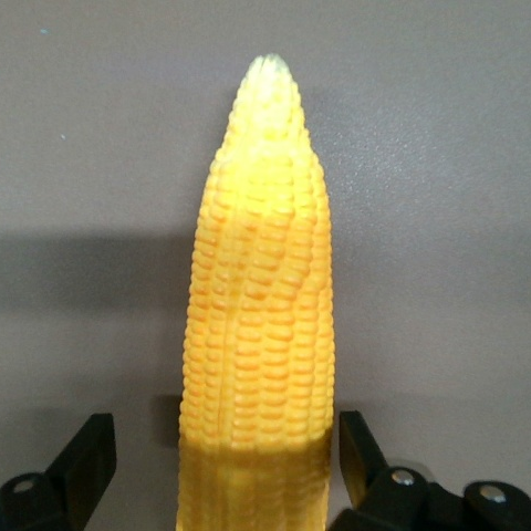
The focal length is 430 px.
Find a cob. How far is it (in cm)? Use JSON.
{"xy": [259, 333], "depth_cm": 11.9}
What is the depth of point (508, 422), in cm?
16.5
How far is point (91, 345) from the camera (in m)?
0.160
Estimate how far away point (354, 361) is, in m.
0.161
